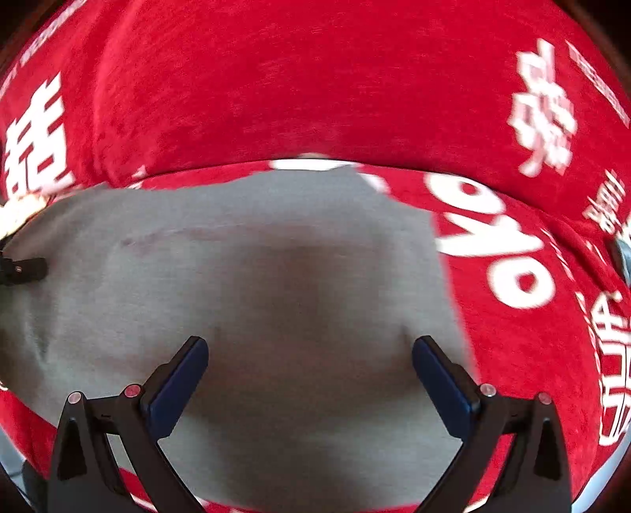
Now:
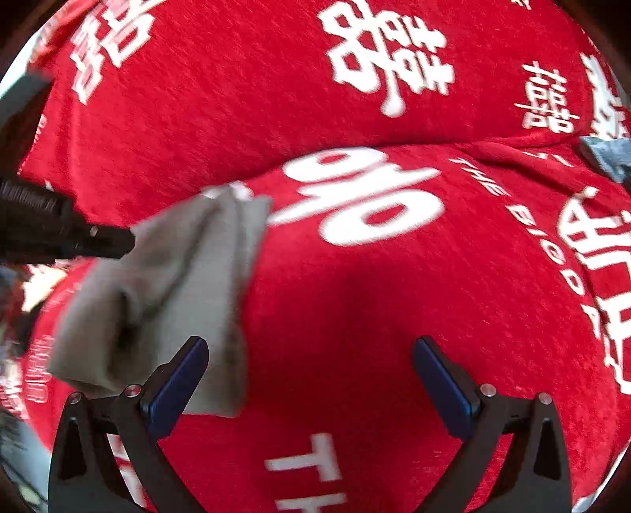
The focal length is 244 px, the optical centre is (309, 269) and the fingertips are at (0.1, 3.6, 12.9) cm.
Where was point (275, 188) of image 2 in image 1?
[417, 197]
